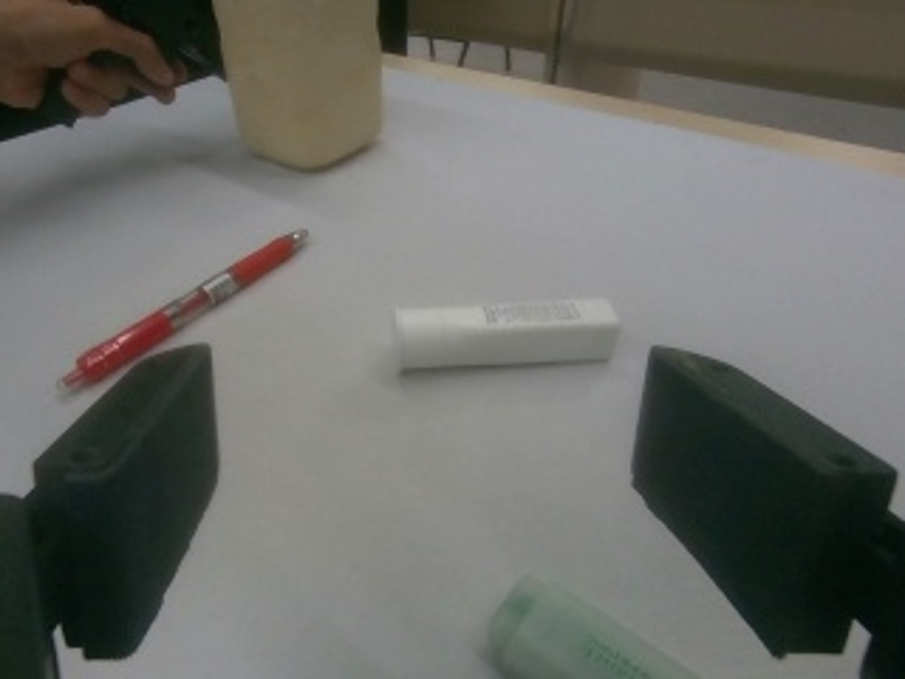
**Question:** Which thirds line would the cup have to cross the centre of the frame to reach: left or right?
**Answer:** right

**Question:** Suppose you stand behind the camera facing the same way. Which shoulder, right or left, is the cup farther from?
**Answer:** right

**Question:** A robot reported the cup as the less distant object compared with the white tube. Was that report accurate?
**Answer:** no

**Question:** If this were one lens of a stereo pair, which would show the larger disparity between left and right images: the white tube or the cup?
**Answer:** the white tube

